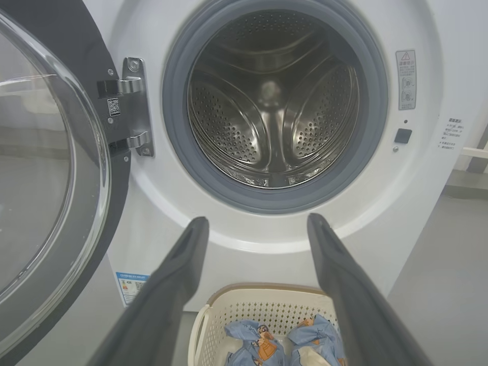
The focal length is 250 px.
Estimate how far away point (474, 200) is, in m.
1.31
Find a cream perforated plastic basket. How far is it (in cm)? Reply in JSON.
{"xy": [277, 305], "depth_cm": 53.0}
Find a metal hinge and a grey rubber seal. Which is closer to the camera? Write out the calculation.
Metal hinge: pixel (128, 88), depth ≈ 32.6 cm
Grey rubber seal: pixel (295, 199), depth ≈ 44.2 cm
Depths: 32.6 < 44.2
Closer: metal hinge
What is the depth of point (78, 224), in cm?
24.4
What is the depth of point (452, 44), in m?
0.31
